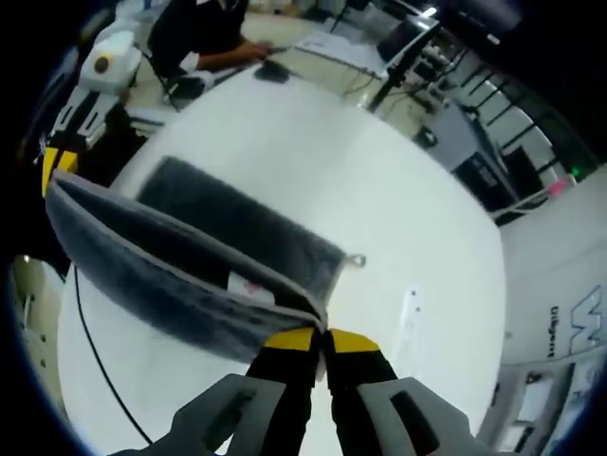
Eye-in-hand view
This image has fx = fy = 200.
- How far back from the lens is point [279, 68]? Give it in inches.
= 17.0
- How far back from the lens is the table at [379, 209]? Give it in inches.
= 14.4
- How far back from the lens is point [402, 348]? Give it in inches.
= 11.2
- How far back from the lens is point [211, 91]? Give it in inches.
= 13.1
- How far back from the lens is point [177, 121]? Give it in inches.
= 11.0
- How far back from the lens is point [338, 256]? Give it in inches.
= 11.6
